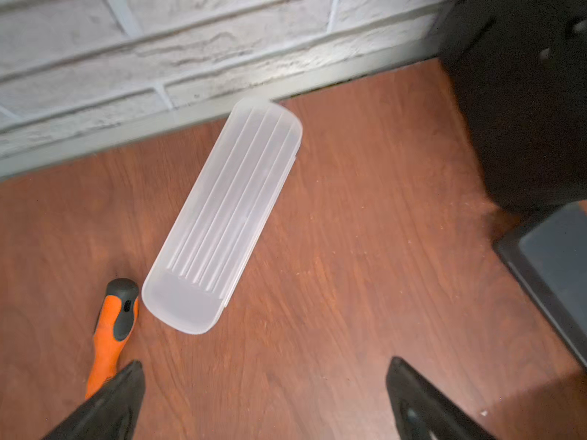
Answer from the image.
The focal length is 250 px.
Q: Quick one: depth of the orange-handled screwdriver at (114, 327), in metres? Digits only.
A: 0.200
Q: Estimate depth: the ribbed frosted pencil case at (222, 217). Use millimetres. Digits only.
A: 247
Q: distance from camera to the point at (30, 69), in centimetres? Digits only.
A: 18.3
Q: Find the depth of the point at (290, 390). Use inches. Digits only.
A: 9.0
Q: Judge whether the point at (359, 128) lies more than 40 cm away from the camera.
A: No
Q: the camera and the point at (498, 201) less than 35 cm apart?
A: Yes
